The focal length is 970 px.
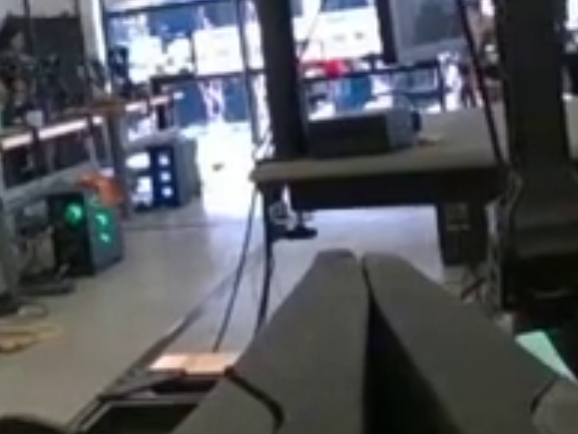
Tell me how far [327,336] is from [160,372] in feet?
2.790

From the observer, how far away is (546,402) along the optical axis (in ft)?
0.235

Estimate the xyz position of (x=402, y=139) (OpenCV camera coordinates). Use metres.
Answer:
(0.156, -0.109, 1.339)

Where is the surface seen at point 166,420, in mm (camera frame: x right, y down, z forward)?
(-104, 170, 830)

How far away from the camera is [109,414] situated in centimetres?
83.7

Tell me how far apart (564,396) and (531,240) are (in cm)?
66.6

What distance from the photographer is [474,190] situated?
1.219 m

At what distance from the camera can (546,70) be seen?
701mm

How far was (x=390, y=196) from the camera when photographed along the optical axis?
125.2 centimetres

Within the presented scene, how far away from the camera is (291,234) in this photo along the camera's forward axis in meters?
1.448

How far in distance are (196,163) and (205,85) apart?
46.5cm

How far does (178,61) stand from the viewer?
219.11 inches

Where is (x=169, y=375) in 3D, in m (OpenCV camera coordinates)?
(-0.111, 0.144, 0.905)

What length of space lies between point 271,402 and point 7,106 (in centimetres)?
519.3

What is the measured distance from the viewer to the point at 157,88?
557.3 centimetres

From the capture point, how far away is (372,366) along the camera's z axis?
0.289 ft
